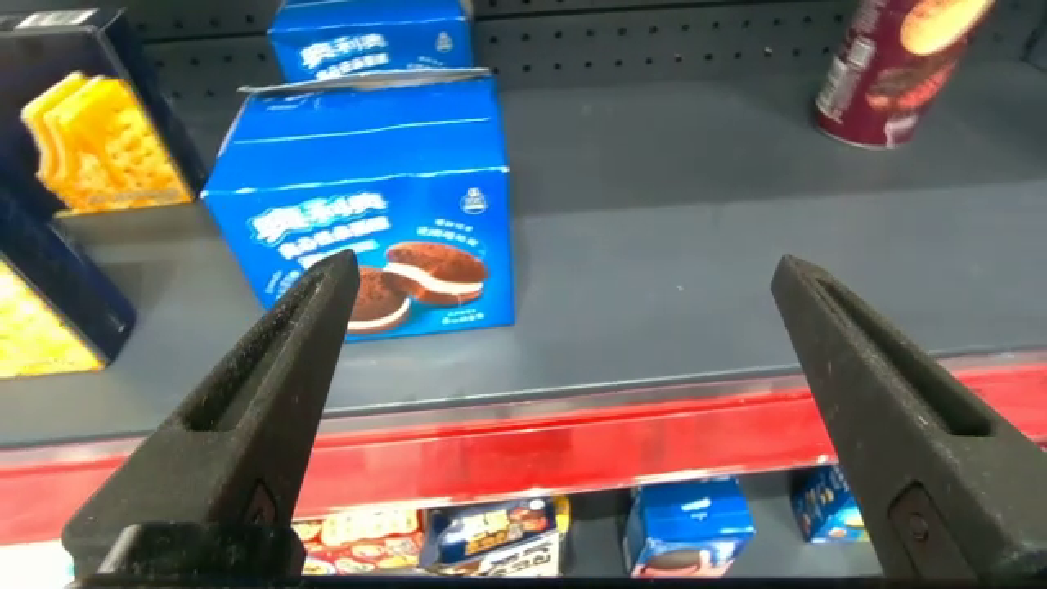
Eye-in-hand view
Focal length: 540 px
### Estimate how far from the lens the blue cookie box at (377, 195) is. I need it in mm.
Maybe 190 mm.

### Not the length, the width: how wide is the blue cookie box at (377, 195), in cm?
Probably around 10.4 cm.

